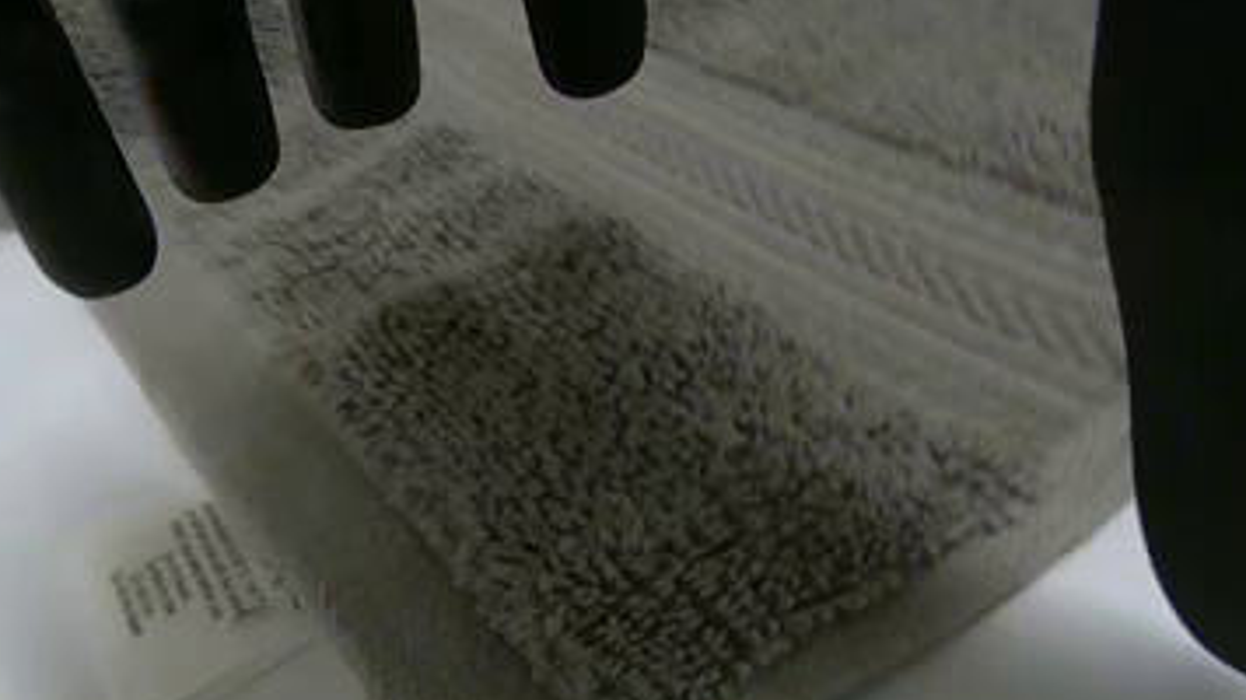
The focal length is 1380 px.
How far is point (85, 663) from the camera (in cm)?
18.3
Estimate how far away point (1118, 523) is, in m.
0.161
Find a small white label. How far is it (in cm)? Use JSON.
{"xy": [194, 610], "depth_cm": 18.4}
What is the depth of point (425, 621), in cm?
16.9
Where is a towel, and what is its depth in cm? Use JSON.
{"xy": [645, 411], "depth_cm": 18.6}
